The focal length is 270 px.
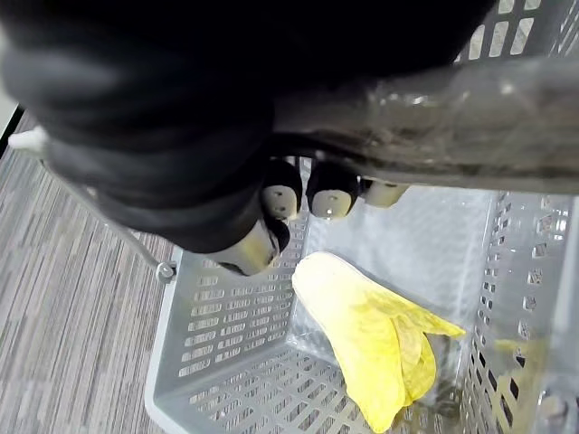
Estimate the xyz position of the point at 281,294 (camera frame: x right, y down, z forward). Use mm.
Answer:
(-1, 91, 373)

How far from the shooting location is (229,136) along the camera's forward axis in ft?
0.191

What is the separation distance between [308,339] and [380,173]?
342 millimetres

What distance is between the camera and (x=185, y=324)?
0.259 m

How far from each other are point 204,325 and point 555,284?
26.5 centimetres

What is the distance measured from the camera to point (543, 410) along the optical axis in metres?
0.112

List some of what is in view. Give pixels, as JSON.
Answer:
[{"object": "yellow leafy vegetable", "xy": [371, 334]}]

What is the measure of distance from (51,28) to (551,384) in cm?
18.7

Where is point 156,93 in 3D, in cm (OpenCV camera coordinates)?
(-2.1, -2.3, 4.7)

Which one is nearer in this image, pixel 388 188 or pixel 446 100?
pixel 446 100

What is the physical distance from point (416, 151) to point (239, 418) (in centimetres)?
27.0

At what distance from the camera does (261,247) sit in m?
0.095

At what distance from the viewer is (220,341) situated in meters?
0.297

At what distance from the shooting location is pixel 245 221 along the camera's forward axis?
3.06 inches

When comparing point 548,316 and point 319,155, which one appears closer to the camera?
point 319,155

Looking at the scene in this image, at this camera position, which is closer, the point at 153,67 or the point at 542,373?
the point at 153,67

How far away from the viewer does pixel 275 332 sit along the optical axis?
37.3 cm

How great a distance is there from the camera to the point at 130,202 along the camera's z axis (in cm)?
6.3
